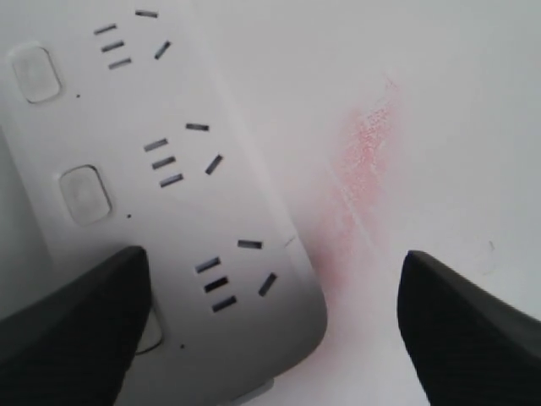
The power strip seen at x=132, y=152 lies at a distance from the switch seen at x=81, y=186 of about 2 cm.
